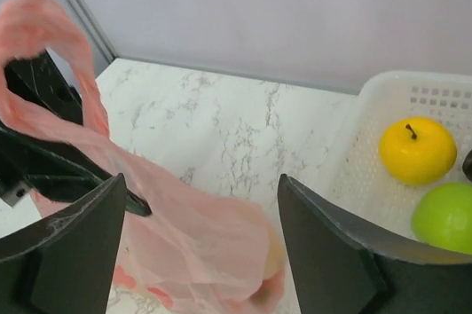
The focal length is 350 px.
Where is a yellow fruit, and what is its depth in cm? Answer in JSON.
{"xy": [417, 147], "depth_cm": 38.4}
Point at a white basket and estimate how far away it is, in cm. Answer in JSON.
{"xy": [356, 181], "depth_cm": 39.7}
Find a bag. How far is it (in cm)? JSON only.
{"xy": [206, 255], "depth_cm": 23.0}
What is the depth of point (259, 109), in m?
0.612
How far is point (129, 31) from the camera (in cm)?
82.7
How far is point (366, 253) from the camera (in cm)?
7.1
